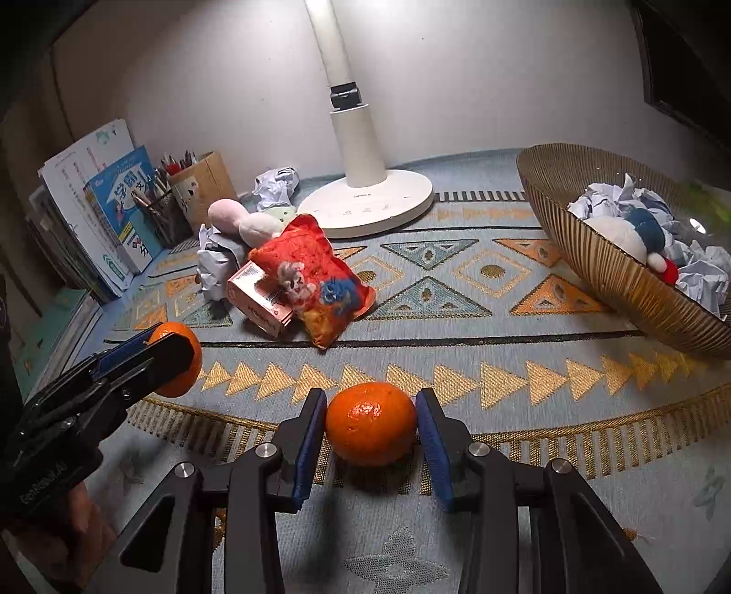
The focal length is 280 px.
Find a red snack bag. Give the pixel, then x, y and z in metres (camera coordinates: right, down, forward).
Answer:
[315, 278], at (-0.033, -0.028, 0.173)

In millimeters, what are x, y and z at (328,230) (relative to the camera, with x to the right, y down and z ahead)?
(-38, -88, 256)

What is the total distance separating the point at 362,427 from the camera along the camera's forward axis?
10.2 cm

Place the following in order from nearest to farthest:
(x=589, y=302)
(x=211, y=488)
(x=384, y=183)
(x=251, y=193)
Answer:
(x=211, y=488), (x=589, y=302), (x=384, y=183), (x=251, y=193)

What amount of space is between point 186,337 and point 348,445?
9.1 cm

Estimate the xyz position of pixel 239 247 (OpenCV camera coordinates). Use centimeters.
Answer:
(-10.7, -6.3, 20.9)

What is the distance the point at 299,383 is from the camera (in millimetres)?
165

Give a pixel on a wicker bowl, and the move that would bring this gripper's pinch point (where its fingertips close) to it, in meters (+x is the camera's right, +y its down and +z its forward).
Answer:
[608,269], offset (0.116, -0.063, -0.031)

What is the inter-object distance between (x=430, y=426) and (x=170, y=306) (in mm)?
310

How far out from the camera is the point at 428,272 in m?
0.207

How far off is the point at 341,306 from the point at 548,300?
0.466ft

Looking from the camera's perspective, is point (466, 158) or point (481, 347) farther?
point (466, 158)

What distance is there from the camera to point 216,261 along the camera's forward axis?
0.201 metres

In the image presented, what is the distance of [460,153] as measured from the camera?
319mm

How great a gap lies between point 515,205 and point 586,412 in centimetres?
22.7

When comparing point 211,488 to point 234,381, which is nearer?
point 211,488

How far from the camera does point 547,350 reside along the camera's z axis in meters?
0.142

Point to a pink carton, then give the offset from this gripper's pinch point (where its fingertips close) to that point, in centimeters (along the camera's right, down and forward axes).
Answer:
(258, 299), offset (-7.6, -5.3, 5.2)

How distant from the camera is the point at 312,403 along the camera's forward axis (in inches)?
4.34

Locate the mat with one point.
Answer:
(458, 282)

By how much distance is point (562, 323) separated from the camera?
0.150 m
